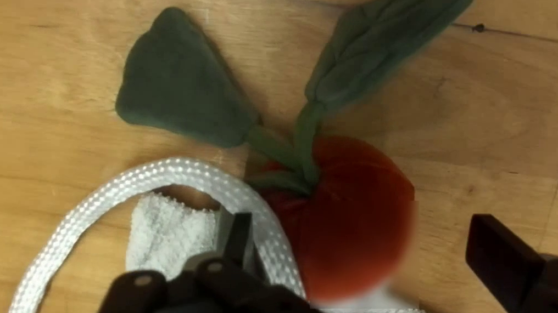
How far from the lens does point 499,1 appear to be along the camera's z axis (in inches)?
8.48

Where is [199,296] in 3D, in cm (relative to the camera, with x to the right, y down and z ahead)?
(-2.2, 3.9, 10.9)

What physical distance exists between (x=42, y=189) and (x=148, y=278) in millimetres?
172

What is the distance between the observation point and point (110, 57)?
0.23m

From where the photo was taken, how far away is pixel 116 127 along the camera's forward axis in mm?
233

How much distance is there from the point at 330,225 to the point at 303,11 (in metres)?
0.12

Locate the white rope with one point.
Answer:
(168, 172)

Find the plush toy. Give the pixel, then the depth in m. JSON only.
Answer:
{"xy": [366, 192], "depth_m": 0.176}

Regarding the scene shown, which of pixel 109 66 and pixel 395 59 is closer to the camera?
pixel 395 59

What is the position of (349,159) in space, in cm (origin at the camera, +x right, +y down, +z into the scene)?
(3.3, 0.2, 18.9)

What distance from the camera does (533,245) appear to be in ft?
0.79

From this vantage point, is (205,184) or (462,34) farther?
(462,34)

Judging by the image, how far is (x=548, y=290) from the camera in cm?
9.5

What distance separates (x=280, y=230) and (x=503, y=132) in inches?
5.77

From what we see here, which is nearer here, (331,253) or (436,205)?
(331,253)

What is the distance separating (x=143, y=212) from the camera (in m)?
0.22

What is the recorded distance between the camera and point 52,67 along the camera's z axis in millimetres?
228

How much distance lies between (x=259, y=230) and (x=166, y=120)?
0.271ft

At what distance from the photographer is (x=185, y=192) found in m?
0.23
